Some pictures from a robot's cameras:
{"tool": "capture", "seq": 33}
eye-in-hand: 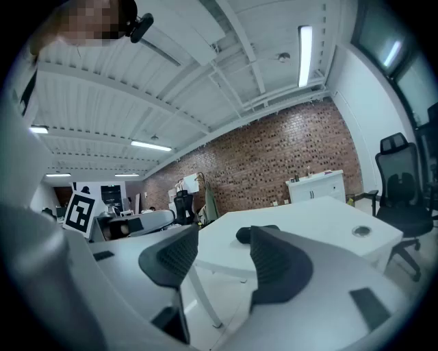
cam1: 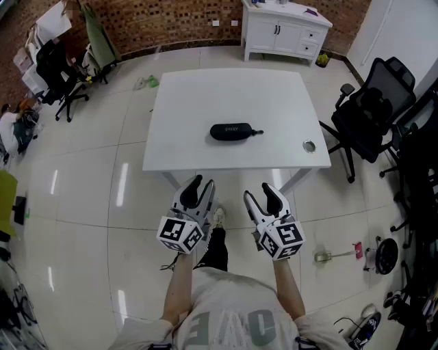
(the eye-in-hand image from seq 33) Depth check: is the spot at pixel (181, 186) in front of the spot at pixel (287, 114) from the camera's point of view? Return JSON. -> {"result": false}
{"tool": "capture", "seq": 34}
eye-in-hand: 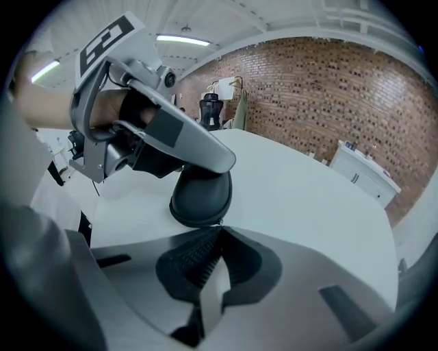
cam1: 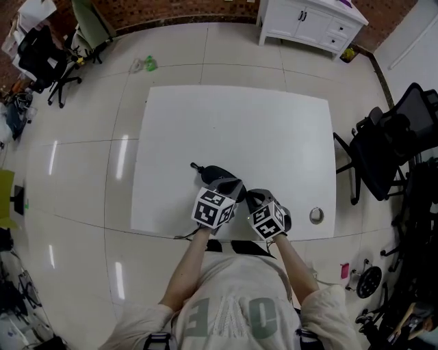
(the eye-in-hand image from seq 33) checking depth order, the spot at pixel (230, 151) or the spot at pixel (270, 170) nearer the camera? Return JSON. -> {"result": "spot at pixel (270, 170)"}
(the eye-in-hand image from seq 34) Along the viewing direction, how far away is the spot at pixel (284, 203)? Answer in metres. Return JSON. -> {"result_m": 0.16}
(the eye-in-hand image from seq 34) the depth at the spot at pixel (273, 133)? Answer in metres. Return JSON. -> {"result_m": 1.88}
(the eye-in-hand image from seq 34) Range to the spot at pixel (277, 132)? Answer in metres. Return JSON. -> {"result_m": 1.79}
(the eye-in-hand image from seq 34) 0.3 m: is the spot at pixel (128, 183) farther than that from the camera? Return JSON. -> {"result": false}
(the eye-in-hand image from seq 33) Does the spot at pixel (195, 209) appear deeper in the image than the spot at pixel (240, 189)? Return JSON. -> {"result": true}
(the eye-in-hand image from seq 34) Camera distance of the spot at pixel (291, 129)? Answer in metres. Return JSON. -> {"result_m": 1.56}
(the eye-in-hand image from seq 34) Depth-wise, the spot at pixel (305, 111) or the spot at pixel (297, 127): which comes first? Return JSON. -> {"result": "spot at pixel (305, 111)"}
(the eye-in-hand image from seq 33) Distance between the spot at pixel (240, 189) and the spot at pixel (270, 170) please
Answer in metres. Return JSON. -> {"result_m": 0.82}
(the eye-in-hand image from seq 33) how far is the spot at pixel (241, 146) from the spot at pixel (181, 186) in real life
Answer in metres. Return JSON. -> {"result_m": 1.92}
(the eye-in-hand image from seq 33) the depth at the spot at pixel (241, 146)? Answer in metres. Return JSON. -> {"result_m": 2.52}
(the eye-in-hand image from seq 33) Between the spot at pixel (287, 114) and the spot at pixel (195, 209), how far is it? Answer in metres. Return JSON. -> {"result_m": 3.63}
